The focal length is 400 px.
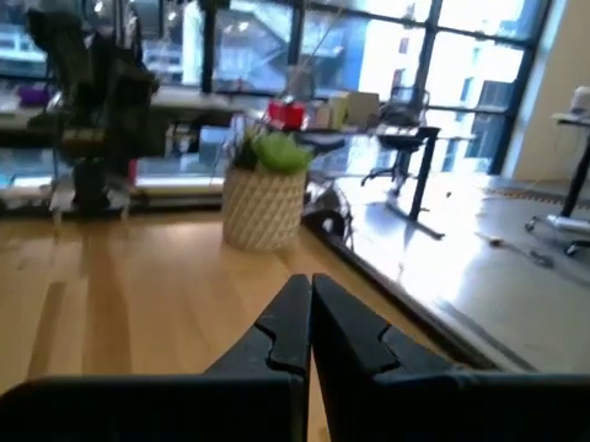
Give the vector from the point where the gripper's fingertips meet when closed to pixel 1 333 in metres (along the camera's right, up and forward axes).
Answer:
(-0.302, -0.095, 0.274)

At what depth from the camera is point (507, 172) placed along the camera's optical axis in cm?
506.0

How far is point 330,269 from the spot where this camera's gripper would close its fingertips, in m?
0.507

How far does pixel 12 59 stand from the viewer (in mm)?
2803

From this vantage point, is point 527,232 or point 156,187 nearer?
point 156,187

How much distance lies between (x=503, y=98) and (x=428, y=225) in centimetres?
242.7

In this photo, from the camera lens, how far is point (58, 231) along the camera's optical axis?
2.036 ft

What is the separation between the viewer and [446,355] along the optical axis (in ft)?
1.429

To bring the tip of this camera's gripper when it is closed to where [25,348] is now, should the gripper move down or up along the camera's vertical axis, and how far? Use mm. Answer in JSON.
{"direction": "down", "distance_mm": 105}

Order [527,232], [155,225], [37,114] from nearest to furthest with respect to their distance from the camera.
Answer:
1. [155,225]
2. [37,114]
3. [527,232]

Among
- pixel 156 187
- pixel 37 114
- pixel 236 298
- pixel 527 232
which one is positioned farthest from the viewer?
pixel 527 232

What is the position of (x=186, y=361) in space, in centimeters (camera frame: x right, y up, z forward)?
(-10.8, -13.9, 38.7)

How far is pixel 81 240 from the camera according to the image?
603mm

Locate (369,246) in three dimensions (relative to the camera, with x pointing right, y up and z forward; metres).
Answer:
(0.546, -0.186, 2.972)

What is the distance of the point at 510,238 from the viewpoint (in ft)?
11.044

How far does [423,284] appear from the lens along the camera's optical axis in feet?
8.239

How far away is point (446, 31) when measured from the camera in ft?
14.096

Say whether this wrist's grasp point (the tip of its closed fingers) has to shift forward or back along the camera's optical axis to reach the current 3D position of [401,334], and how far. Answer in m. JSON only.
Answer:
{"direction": "back", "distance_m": 0.040}

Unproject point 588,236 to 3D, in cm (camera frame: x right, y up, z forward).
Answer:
(238.7, -12.5, 333.6)

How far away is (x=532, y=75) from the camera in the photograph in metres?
4.741

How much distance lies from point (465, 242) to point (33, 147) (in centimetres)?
302.3

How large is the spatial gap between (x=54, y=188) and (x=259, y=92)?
3.162 m

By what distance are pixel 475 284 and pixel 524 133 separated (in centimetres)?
314.4

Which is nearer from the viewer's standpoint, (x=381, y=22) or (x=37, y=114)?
(x=37, y=114)

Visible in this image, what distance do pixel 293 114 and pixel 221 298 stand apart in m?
2.197

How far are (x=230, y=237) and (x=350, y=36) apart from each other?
3.792 metres
